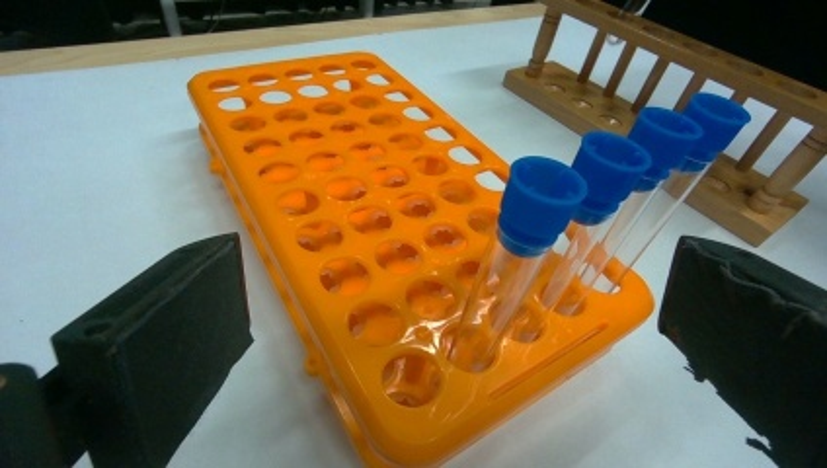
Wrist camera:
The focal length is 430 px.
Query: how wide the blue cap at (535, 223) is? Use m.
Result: About 0.015 m.
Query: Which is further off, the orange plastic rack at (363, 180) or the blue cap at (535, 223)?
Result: The orange plastic rack.
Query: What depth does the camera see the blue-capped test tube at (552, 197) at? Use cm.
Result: About 9.5 cm.
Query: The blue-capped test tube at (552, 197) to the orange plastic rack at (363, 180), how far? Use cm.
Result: About 11.5 cm.
